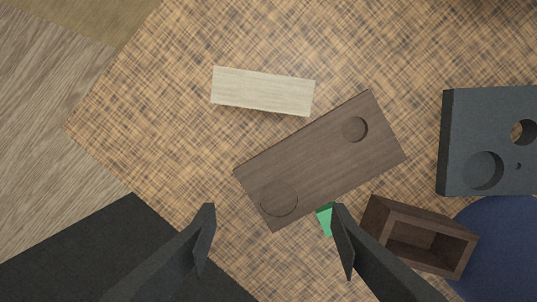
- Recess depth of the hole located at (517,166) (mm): 3 millimeters
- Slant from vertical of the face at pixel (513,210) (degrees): 1 degree
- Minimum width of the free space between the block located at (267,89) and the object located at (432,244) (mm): 109 millimeters
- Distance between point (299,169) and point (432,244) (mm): 161 millimeters
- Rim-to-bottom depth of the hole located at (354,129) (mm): 8 millimeters
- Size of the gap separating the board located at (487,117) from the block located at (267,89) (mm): 130 millimeters
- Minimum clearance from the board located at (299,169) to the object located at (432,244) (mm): 18 millimeters
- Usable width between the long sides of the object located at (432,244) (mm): 32 millimeters
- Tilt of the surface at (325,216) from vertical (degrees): 90 degrees
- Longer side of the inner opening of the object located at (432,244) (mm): 68 millimeters
